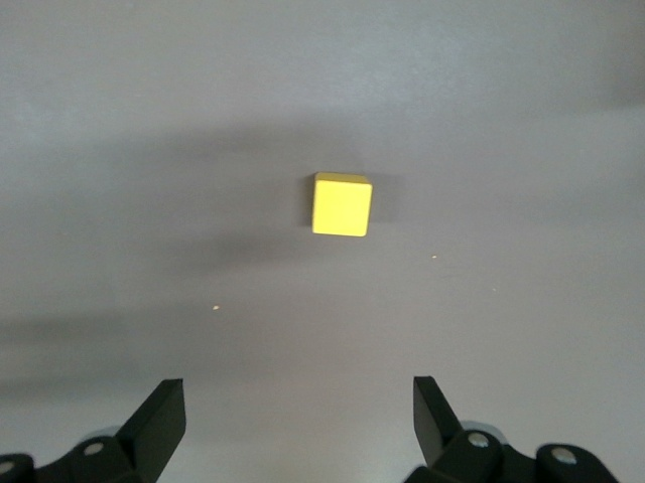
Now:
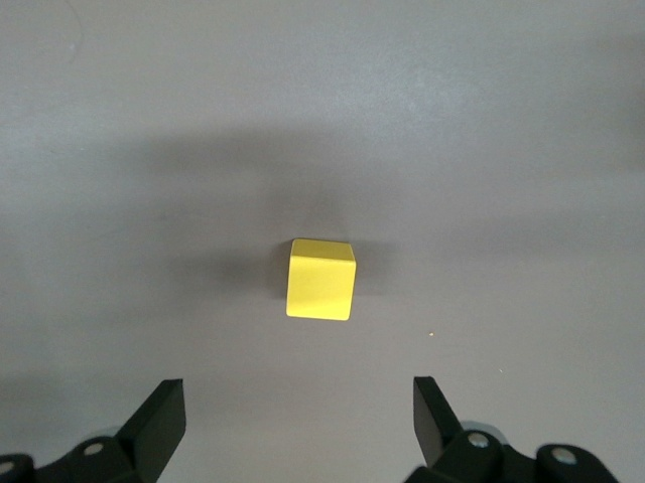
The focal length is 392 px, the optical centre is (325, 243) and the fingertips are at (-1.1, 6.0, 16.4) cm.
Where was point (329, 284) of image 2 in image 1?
[348, 204]
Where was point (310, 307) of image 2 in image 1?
[333, 225]
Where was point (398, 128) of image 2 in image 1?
[405, 73]
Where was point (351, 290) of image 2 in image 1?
[367, 210]
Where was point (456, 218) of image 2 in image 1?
[455, 153]
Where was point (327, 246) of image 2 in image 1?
[345, 176]
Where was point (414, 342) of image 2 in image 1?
[420, 263]
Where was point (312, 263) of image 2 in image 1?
[334, 185]
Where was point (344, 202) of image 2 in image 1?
[359, 140]
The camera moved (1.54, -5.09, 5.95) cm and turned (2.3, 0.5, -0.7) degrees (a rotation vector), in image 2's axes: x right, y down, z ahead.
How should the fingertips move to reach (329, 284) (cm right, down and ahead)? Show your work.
In image 1: (348, 204)
Lens distortion: small
Without the rotation = (348, 204) rotated by (-2.3, -0.5, 0.7) degrees = (345, 220)
Shift in y = 220 − 284 = -64 px
Pixels from centre = 220 − 243 = -23 px
Depth = (focal length × move down − pixels from centre × move ahead) / shift = (392 × (-5.09) − (-23) × 5.95) / (-64) = (-1995.28 − (-136.85)) / (-64) = -1858.43 / (-64) = 29.0 cm
Right of the camera = (x − centre x) × depth / focal length = (329 − 325) × 29.0 / 392 = 0.3 cm
Down from the camera = (y − centre y) × depth / focal length = (284 − 243) × 29.0 / 392 = 3.0 cm
From the fingertips = (right, down, depth) − fingertips = (0.3, 3.0, 29.0) − (-1.1, 6.0, 16.4) = (1.4, -3.0, 12.6) cm
Is that point where the fingertips would close? no
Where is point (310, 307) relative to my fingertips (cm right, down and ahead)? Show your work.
In image 1: (333, 225)
Lens distortion: small
Without the rotation = (333, 225) rotated by (-2.3, -0.5, 0.7) degrees = (330, 241)
Shift in y = 241 − 307 = -66 px
Pixels from centre = 241 − 243 = -2 px
Depth = (focal length × move down − pixels from centre × move ahead) / shift = (392 × (-5.09) − (-2) × 5.95) / (-66) = (-1995.28 − (-11.9)) / (-66) = -1983.38 / (-66) = 30.1 cm
Right of the camera = (x − centre x) × depth / focal length = (310 − 325) × 30.1 / 392 = -1.2 cm
Down from the camera = (y − centre y) × depth / focal length = (307 − 243) × 30.1 / 392 = 4.9 cm
From the fingertips = (right, down, depth) − fingertips = (-1.2, 4.9, 30.1) − (-1.1, 6.0, 16.4) = (-0.1, -1.1, 13.7) cm
Is that point where the fingertips would close? no
